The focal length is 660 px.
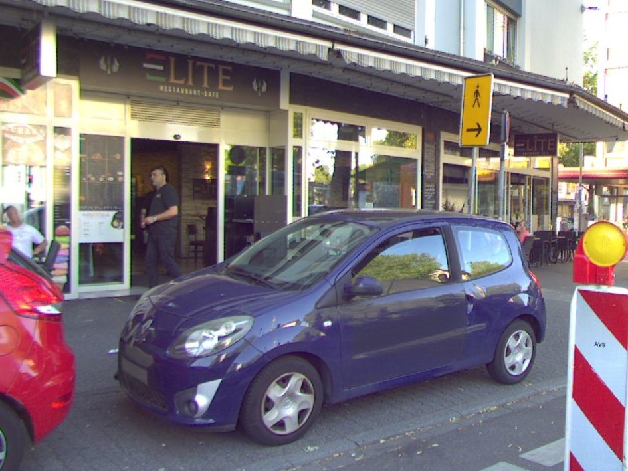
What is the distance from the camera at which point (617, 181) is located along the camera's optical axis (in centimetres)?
3421

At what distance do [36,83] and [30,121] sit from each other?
0.48m

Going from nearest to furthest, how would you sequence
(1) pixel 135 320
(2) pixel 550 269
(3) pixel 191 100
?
(1) pixel 135 320 → (3) pixel 191 100 → (2) pixel 550 269

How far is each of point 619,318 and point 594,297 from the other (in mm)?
1833

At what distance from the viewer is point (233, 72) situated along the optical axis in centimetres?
1043

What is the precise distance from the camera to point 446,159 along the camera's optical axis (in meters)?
14.3

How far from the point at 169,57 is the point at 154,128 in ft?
3.86

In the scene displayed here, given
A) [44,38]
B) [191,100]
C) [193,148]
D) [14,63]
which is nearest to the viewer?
[44,38]

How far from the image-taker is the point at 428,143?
44.6ft

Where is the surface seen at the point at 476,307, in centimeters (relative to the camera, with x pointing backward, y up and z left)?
(-529, -57, -134)

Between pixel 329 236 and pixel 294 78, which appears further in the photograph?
pixel 294 78

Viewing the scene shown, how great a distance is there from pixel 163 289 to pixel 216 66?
5.96 meters

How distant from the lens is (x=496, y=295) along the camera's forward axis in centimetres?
542

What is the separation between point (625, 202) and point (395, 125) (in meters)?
28.9

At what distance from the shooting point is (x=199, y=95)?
1017cm

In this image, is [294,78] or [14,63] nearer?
[14,63]

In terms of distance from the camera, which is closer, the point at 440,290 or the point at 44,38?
the point at 440,290

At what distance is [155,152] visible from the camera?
1925 centimetres

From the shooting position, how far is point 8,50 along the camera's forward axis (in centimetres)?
886

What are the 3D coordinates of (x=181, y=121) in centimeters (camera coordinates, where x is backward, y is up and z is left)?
(-1081, 173, 203)

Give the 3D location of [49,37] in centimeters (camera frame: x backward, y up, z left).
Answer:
(-778, 210, 285)

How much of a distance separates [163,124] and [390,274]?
549 centimetres

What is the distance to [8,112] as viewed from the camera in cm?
892
